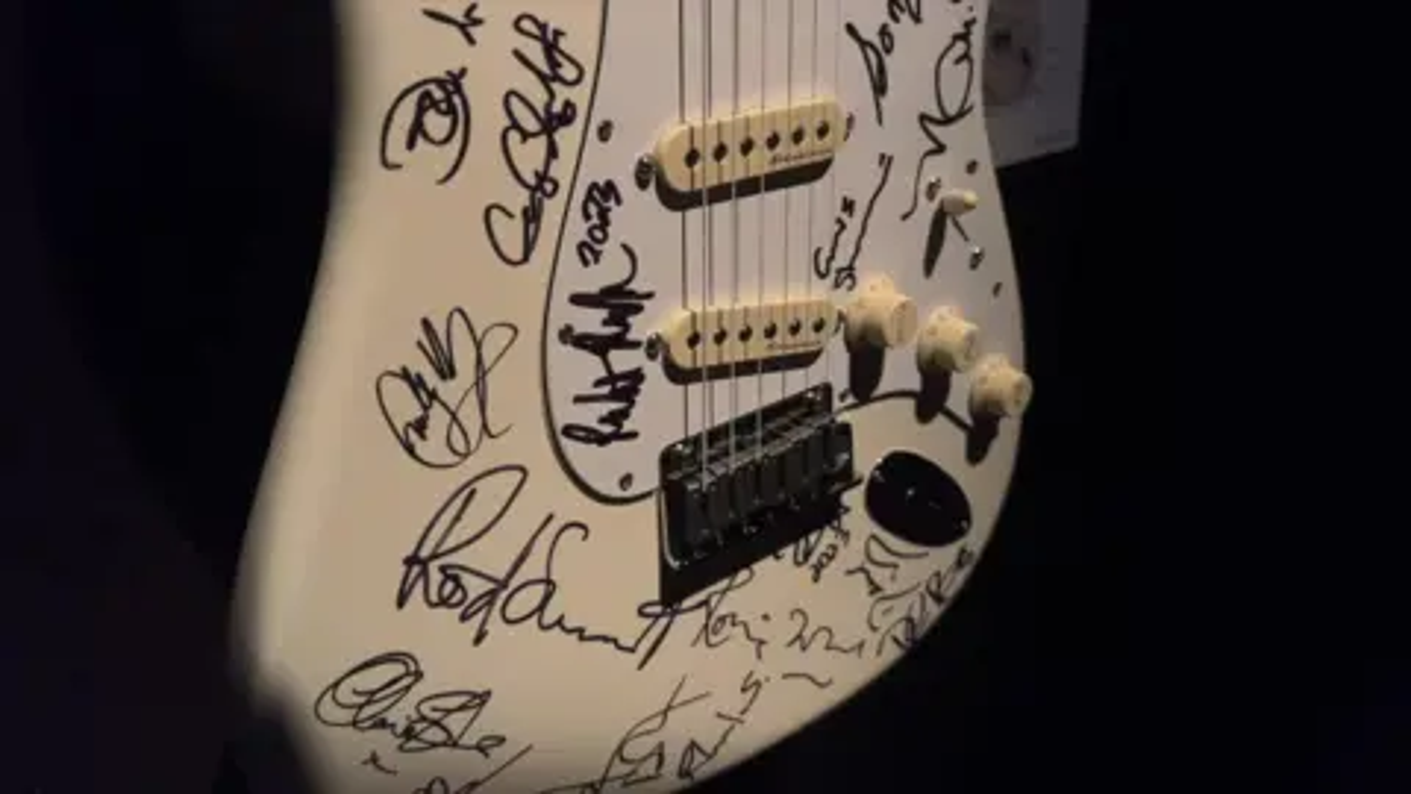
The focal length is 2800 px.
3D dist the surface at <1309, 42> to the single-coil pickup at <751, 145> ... 40.2 cm
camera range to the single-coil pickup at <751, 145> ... 94.6 cm
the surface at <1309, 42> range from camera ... 124.9 cm
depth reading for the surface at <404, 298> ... 86.5 cm
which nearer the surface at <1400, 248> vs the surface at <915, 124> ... The surface at <915, 124>
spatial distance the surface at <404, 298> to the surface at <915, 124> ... 23.1 cm
